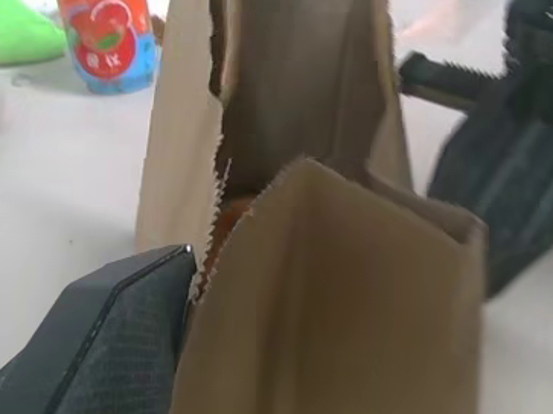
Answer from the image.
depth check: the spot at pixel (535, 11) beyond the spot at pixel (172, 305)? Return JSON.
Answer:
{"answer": true}
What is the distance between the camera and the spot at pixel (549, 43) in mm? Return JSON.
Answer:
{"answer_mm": 161}
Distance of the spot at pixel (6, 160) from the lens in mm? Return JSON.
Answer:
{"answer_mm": 418}
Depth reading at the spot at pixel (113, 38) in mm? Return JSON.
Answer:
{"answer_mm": 470}
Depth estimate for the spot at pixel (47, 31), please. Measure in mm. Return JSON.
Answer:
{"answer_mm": 527}
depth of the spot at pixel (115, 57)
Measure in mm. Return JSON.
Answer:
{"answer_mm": 475}
